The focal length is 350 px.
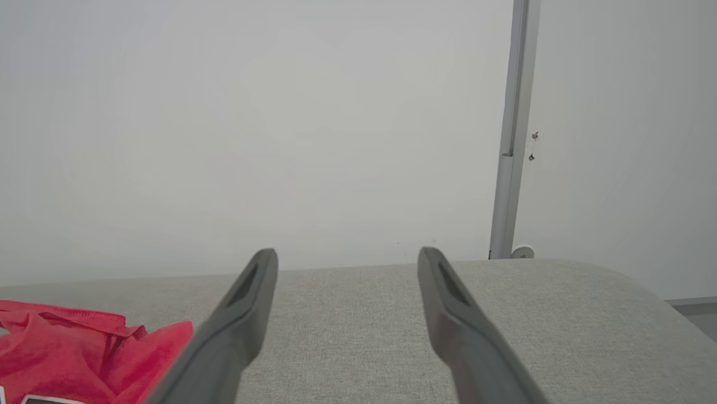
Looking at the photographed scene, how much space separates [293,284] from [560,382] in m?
0.283

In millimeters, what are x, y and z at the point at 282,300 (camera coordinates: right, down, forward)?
(-86, 112, 394)

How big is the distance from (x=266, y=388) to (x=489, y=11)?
54.7 centimetres

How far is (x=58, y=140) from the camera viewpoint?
0.518 metres

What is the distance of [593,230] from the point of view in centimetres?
68.4

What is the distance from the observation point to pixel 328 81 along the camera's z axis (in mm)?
519

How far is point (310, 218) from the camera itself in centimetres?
59.8

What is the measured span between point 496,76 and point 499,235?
0.913 feet

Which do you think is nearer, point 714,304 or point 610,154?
point 610,154

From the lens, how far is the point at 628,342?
0.329 meters

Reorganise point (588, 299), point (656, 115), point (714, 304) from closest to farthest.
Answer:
point (588, 299), point (656, 115), point (714, 304)

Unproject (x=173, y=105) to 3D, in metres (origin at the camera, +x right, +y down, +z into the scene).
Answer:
(-0.283, -0.148, 0.513)

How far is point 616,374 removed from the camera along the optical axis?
294 mm

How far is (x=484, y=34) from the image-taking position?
20.17 inches

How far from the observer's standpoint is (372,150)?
563 millimetres

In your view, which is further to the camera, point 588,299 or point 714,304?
point 714,304

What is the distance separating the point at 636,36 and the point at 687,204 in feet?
1.137

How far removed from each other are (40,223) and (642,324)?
86.7cm

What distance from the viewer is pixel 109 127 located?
1.697 ft

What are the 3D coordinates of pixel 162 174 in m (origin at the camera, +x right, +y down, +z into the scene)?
(-0.320, -0.044, 0.551)

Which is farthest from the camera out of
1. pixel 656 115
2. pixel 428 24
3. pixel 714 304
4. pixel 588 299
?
pixel 714 304

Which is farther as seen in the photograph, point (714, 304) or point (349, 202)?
point (714, 304)

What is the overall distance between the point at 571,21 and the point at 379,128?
340 mm
